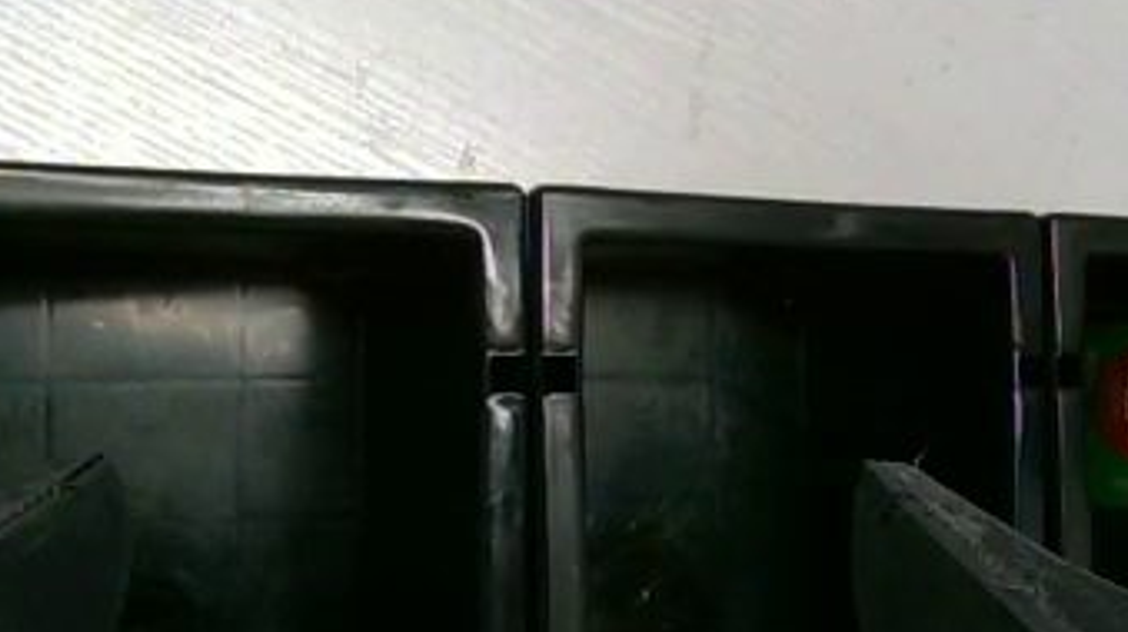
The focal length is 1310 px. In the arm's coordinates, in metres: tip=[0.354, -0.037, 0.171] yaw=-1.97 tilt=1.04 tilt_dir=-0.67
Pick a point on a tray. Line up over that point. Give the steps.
Tray: at (174, 187)
Going straight down, the gripper lands at: (225, 472)
Error right in the image ≈ -0.024 m
Error up in the image ≈ 0.046 m
Image right, in the arm's axes = (cos(yaw), sin(yaw)) = (cos(-1.97), sin(-1.97)) = (-0.389, -0.921)
Image up, in the arm's axes = (-sin(yaw), cos(yaw)) = (0.921, -0.389)
Move = error right · image right + error up · image up = -0.024 · (-0.389, -0.921) + 0.046 · (0.921, -0.389) = (0.052, 0.004) m
Goal = tip + move = (0.354, -0.037) + (0.052, 0.004) = (0.406, -0.033) m
Distance to move = √(0.052² + 0.004²) = 0.052 m
Lined up already (within 0.02 m)? 0.052 ≥ 0.02, so no
